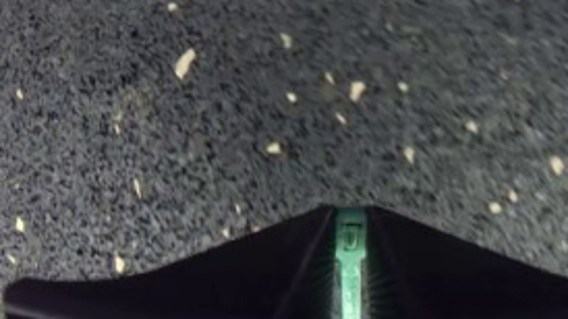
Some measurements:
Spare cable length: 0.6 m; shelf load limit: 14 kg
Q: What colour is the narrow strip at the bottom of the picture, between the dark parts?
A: The narrow strip is a teal green.
Q: From this vantage point, how far off is the speckled mat near (231,54)? Use centimetres. Answer in a sentence.
A: Along the camera's viewing axis, the speckled mat near (231,54) is 14.7 cm out.
Q: Report the depth value at the spot at (481,100). Use centimetres. Answer in a sentence.
A: The camera sees the spot at (481,100) at a depth of 14.5 cm.
Q: depth of the spot at (142,191)
Use centimetres. Answer in a sentence.
A: The spot at (142,191) lies at roughly 15.6 cm from the camera.
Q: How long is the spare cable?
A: The spare cable is 0.6 m long.
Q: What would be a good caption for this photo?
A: A gripper's view looking down on a dark speckled surface scattered with pale flecks.
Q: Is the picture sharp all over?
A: No, it is rather soft, and the surface looks blurred, especially towards the right.
